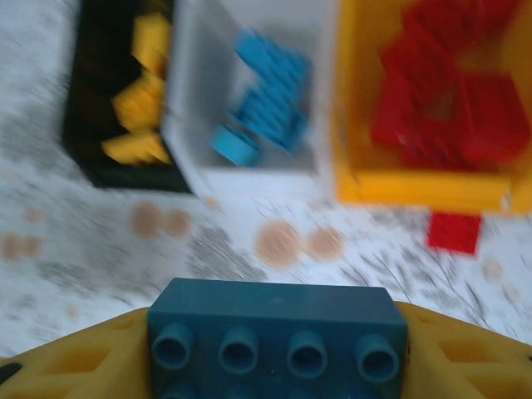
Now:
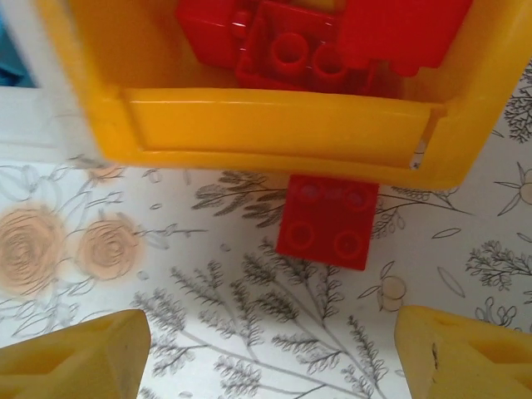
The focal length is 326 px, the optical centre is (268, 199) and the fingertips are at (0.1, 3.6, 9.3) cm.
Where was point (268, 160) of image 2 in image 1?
[422, 202]
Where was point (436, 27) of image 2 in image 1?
[514, 139]
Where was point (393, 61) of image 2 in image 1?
[493, 158]
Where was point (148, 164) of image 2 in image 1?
[358, 203]
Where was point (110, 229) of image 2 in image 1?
[324, 235]
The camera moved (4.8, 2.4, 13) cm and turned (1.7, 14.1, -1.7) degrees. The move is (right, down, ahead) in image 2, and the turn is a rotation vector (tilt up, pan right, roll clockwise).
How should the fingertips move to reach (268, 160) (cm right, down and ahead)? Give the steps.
Same point in image 1: (422, 202)
Lens distortion: small
With the camera's turn undone = (422, 202) rotated by (-1.7, -14.1, 1.7) degrees = (332, 214)
Shift in x = 332 - 268 = 64 px
Pixels from centre = 332 - 268 = 64 px
Depth = (focal length * move right - pixels from centre * move ahead) / shift = (326 * 4.8 - 64 * 13) / 64 = (1564.8 - 832) / 64 = 732.8 / 64 = 11.4 cm
Right of the camera = (x - centre x) * depth / focal length = (268 - 268) * 11.4 / 326 = 0.0 cm
Down from the camera = (y - centre y) * depth / focal length = (160 - 199) * 11.4 / 326 = -1.4 cm
From the fingertips = (right, down, depth) - fingertips = (0.0, -1.4, 11.4) - (0.1, 3.6, 9.3) = (-0.1, -5.0, 2.1) cm
Between the fingers? no
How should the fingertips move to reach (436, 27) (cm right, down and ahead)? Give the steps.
Same point in image 1: (514, 139)
Lens distortion: small
With the camera's turn undone = (514, 139) rotated by (-1.7, -14.1, 1.7) degrees = (406, 162)
Shift in y = 162 - 27 = 135 px
Pixels from centre = 162 - 199 = -37 px
Depth = (focal length * move down - pixels from centre * move ahead) / shift = (326 * 2.4 - (-37) * 13) / 135 = (782.4 - (-481)) / 135 = 1263.4 / 135 = 9.4 cm
Right of the camera = (x - centre x) * depth / focal length = (436 - 268) * 9.4 / 326 = 4.8 cm
Down from the camera = (y - centre y) * depth / focal length = (27 - 199) * 9.4 / 326 = -5.0 cm
From the fingertips = (right, down, depth) - fingertips = (4.8, -5.0, 9.4) - (0.1, 3.6, 9.3) = (4.7, -8.6, 0.1) cm
Between the fingers? no
